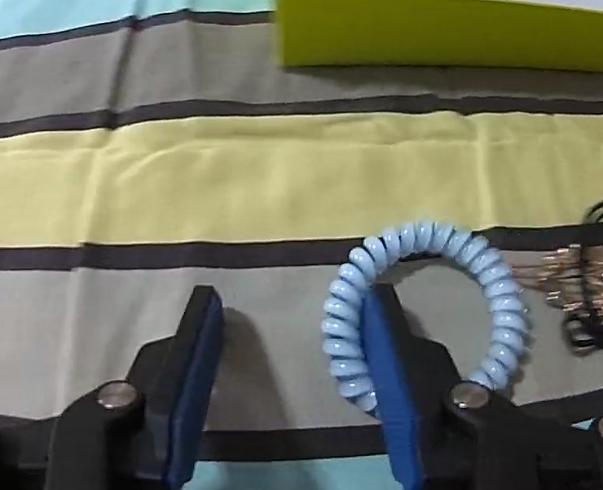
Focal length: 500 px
does the spot at column 286, row 253 exceed 8 centimeters in distance from the camera
Yes or no? yes
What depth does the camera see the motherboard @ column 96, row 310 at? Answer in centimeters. not visible
depth from camera for the lime-green tray @ column 502, row 29
Answer in centimeters. 14.9 centimeters
